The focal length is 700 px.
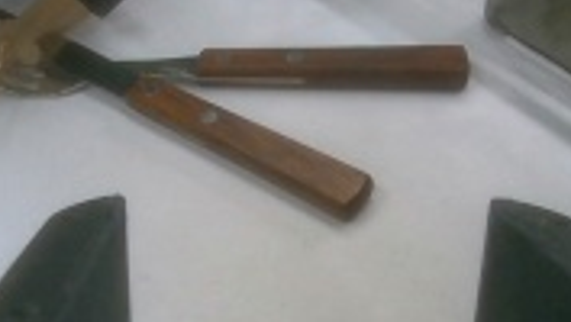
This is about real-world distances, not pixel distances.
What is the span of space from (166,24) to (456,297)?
16.8 cm

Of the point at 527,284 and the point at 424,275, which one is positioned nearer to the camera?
the point at 527,284

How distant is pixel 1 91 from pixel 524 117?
19.7 centimetres

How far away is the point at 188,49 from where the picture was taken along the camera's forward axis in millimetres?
283

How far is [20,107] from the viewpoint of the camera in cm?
26.8

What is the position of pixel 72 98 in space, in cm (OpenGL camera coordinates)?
(-8.3, 2.4, -26.9)

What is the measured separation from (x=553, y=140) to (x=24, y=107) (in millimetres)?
192

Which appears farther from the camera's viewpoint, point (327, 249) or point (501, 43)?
point (501, 43)

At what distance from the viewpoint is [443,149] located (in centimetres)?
23.7

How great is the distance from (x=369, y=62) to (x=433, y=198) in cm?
5.8

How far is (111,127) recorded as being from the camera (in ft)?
0.842

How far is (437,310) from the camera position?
19.7 cm

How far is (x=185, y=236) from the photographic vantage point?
221mm

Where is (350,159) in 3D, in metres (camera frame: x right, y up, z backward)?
(0.021, 0.000, -0.237)

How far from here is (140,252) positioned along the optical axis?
21.8 centimetres

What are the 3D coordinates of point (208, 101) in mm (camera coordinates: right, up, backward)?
(-29, 22, -262)

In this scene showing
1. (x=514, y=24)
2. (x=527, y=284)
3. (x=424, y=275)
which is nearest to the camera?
(x=527, y=284)

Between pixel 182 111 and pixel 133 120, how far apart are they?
2.4cm

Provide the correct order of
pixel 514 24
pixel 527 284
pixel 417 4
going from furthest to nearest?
pixel 417 4
pixel 514 24
pixel 527 284

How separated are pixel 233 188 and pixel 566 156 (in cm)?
10.7

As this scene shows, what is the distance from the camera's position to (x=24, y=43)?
0.283 m

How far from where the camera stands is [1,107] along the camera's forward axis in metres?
0.269
